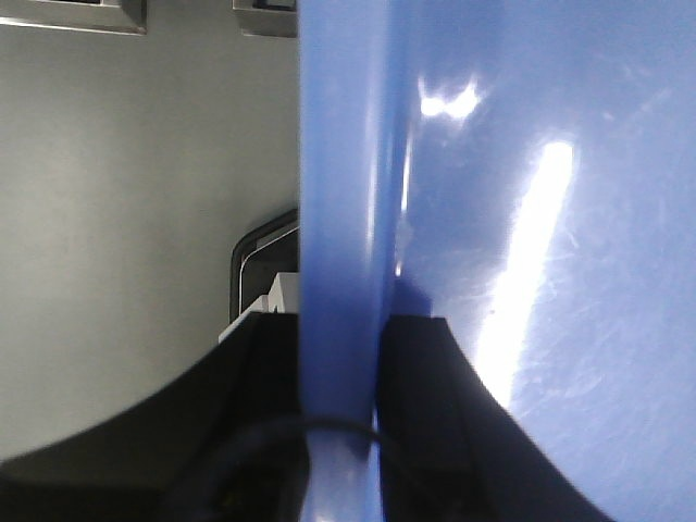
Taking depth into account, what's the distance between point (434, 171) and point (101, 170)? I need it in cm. 83.7 centimeters.
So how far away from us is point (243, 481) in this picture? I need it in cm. 7.7 centimeters.
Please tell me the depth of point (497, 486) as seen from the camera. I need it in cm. 6.5 centimeters.
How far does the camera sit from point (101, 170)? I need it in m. 0.863 meters.
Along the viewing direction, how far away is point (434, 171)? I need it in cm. 13.0 centimeters.
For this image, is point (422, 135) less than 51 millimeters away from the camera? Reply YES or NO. NO.
